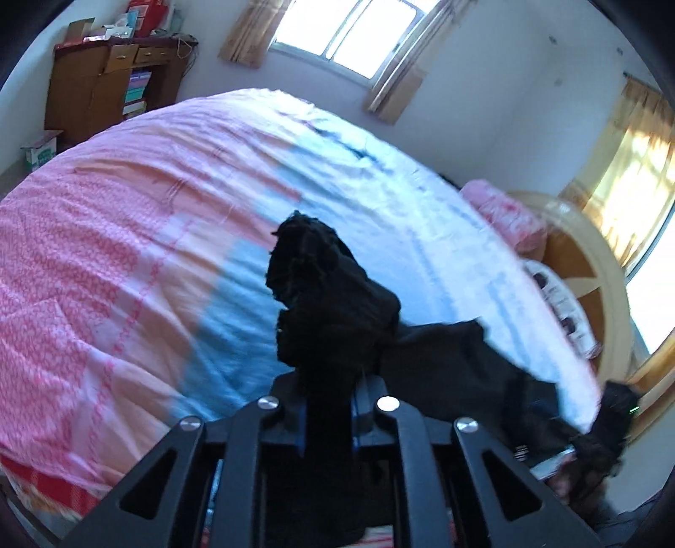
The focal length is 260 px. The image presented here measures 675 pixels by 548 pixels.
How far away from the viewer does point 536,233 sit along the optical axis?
3.795 feet

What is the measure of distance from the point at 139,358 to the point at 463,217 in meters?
1.05

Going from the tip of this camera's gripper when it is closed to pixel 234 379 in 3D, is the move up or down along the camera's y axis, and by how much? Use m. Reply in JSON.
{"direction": "down", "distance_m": 0.028}

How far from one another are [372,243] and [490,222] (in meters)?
1.25

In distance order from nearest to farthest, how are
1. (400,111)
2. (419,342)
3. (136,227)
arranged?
(136,227), (419,342), (400,111)

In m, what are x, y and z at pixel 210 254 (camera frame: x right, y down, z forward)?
(-0.101, -0.028, 0.200)

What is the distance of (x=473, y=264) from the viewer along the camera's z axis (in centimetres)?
56.0

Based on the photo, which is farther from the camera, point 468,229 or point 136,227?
point 468,229

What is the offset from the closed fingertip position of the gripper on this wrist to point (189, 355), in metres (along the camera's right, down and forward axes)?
(-0.094, 0.011, 0.021)

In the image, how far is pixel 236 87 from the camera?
61.38 inches

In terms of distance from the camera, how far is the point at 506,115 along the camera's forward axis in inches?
65.83

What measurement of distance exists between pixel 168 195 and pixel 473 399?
15.44 inches

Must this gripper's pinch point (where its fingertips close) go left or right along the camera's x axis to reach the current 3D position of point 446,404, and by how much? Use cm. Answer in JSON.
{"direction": "right", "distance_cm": 11.9}

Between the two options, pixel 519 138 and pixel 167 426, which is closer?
pixel 167 426

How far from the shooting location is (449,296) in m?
0.38

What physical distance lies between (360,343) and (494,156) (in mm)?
2664

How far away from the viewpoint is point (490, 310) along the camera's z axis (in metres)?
0.44

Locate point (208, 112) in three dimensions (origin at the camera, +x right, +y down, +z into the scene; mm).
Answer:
(-221, -321, 353)

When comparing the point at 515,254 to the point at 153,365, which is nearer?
the point at 153,365

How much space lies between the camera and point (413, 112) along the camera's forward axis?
179.8cm

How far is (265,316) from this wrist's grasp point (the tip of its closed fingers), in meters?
0.09

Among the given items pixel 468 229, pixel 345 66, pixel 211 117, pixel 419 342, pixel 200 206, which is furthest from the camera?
pixel 345 66

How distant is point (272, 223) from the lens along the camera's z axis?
10.74 inches

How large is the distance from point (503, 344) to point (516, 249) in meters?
1.11

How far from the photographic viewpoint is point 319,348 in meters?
0.10

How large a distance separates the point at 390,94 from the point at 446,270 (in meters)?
1.93

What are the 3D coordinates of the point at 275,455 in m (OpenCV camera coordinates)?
(-0.017, 0.051, 0.066)
